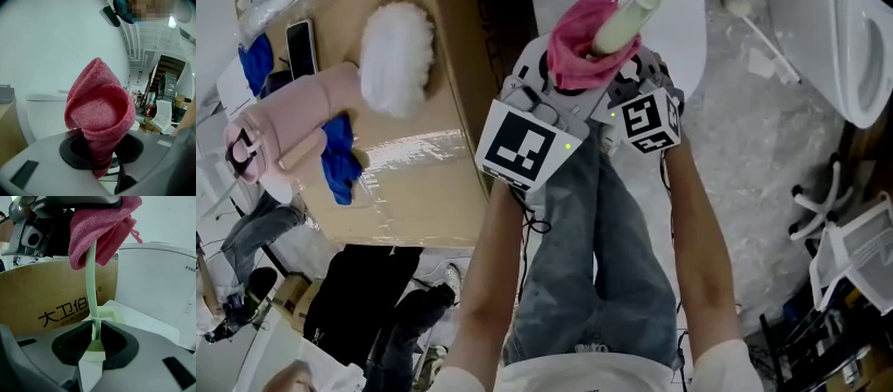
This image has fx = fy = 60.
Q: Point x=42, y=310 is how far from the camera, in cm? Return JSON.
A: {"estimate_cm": 22.3}
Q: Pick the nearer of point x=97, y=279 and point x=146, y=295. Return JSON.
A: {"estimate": "point x=146, y=295"}
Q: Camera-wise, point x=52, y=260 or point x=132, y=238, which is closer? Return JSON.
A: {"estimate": "point x=52, y=260"}
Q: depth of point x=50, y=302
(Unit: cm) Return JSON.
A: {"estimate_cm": 24.3}
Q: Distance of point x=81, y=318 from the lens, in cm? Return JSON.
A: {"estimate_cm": 41.2}
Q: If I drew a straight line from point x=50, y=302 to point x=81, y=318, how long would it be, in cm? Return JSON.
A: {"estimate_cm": 23.3}
